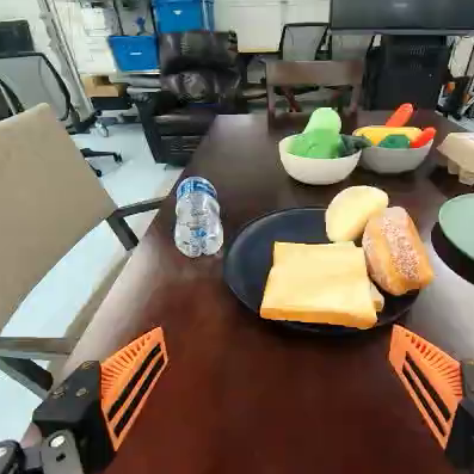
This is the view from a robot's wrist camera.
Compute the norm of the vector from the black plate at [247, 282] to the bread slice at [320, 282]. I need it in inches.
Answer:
Around 3.7 in
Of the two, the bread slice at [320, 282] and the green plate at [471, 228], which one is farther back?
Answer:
The green plate
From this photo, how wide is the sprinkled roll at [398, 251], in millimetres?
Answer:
Around 62 mm
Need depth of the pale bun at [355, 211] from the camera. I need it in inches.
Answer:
Around 15.2 in
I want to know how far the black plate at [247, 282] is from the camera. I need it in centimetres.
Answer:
Around 34.5 cm
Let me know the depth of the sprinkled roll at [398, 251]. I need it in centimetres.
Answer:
Around 30.6 cm
